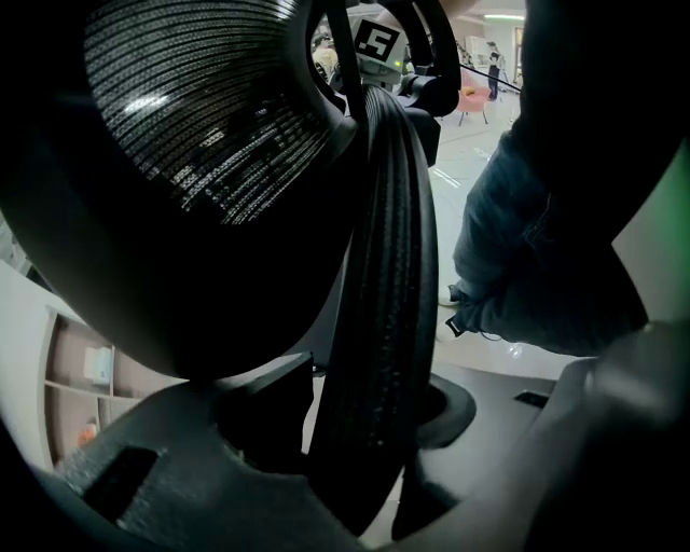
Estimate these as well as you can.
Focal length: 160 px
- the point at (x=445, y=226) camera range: 1.11 m
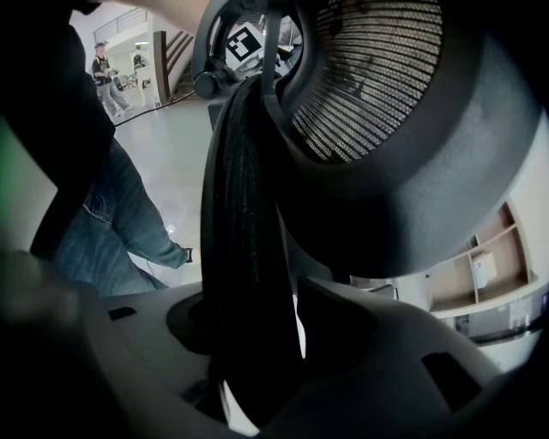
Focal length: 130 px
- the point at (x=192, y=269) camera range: 0.87 m
